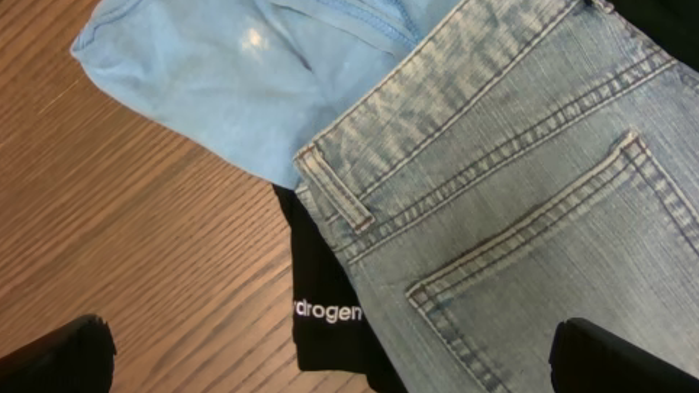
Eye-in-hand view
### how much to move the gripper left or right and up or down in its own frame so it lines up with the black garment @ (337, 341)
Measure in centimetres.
Right by 0.3cm, down by 12.3cm

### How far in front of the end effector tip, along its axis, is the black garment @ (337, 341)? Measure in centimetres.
12.5cm

